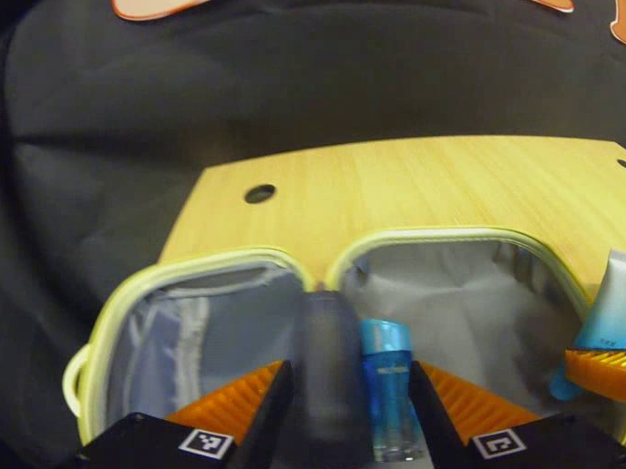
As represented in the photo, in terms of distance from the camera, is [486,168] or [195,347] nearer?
[195,347]

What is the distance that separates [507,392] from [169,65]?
2.133ft

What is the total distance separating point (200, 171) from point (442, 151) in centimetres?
47.7

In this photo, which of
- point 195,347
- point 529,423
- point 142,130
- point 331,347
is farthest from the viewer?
point 142,130

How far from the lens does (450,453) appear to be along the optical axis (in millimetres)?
57

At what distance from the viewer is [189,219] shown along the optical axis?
45.3 cm

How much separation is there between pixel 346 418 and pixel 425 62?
53.7cm

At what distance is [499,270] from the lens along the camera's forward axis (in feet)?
0.851

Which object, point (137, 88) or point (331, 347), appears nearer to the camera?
point (331, 347)

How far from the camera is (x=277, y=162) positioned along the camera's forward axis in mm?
531

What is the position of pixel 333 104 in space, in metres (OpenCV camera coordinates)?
(0.029, -0.255, 0.457)

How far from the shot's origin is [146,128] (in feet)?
1.469

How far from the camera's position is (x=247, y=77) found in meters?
0.402

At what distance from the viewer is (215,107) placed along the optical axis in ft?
1.449

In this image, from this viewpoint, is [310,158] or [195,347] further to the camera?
[310,158]

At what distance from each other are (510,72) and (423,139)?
0.250m

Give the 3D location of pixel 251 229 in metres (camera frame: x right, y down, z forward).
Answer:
(-0.089, -0.008, 0.411)

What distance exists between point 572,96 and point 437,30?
382 mm

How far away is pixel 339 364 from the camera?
0.173m

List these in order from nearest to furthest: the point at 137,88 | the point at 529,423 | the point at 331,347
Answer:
the point at 529,423 → the point at 331,347 → the point at 137,88

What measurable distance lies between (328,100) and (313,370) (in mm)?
455

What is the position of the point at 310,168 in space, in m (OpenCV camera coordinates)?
(-0.007, -0.133, 0.501)

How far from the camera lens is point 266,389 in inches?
4.29
